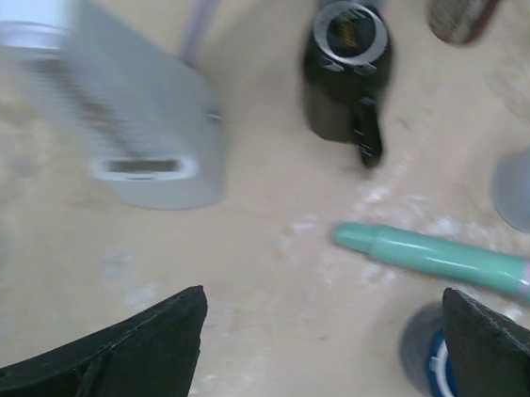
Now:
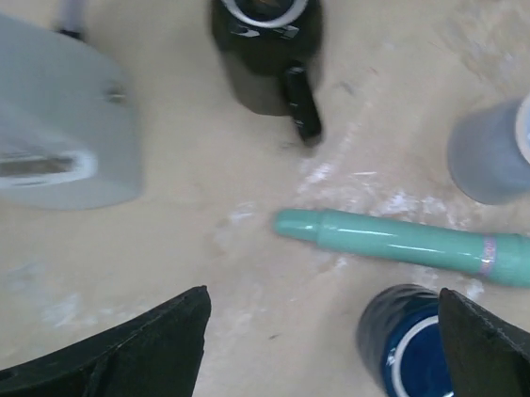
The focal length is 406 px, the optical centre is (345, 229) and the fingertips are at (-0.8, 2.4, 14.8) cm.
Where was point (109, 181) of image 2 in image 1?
[204, 182]
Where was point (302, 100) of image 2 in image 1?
[368, 128]
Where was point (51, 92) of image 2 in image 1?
[177, 104]
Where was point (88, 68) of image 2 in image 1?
[201, 91]
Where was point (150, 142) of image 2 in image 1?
[232, 158]
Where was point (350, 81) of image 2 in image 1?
[407, 118]
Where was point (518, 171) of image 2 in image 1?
out of view
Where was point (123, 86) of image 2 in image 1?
[221, 109]
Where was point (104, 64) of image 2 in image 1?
[210, 90]
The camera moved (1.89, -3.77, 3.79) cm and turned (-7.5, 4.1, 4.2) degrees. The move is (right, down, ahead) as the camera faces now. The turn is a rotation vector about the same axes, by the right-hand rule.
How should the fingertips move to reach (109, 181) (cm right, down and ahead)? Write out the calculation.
Match in image 1: (204, 182)
Lens distortion: small
With the camera's turn undone = (204, 182) rotated by (7.5, -4.1, -4.2) degrees = (162, 137)
Shift in x = 162 - 109 = 53 px
Pixels from centre = 162 - 345 = -183 px
Depth = (focal length · move right - pixels from centre · move ahead) / shift = (406 · 1.89 - (-183) · 3.79) / 53 = (767.34 - (-693.57)) / 53 = 1460.91 / 53 = 27.6 cm
Right of the camera = (x - centre x) · depth / focal length = (109 - 345) · 27.6 / 406 = -16.0 cm
Down from the camera = (y - centre y) · depth / focal length = (181 - 229) · 27.6 / 406 = -3.3 cm
Offset = (right, down, depth) - fingertips = (-16.0, -3.3, 27.6) - (-0.8, 2.4, 14.8) = (-15.2, -5.7, 12.8) cm
Between the fingers? no
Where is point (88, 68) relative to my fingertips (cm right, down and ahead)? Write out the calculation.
Match in image 1: (201, 91)
Lens distortion: small
With the camera's turn undone = (201, 91) rotated by (7.5, -4.1, -4.2) degrees = (146, 37)
Shift in x = 146 - 88 = 58 px
Pixels from centre = 146 - 345 = -199 px
Depth = (focal length · move right - pixels from centre · move ahead) / shift = (406 · 1.89 - (-199) · 3.79) / 58 = (767.34 - (-754.21)) / 58 = 1521.55 / 58 = 26.2 cm
Right of the camera ≈ -16.8 cm
Down from the camera ≈ -10.5 cm
Offset = (right, down, depth) - fingertips = (-16.8, -10.5, 26.2) - (-0.8, 2.4, 14.8) = (-16.0, -12.9, 11.4) cm
Between the fingers? no
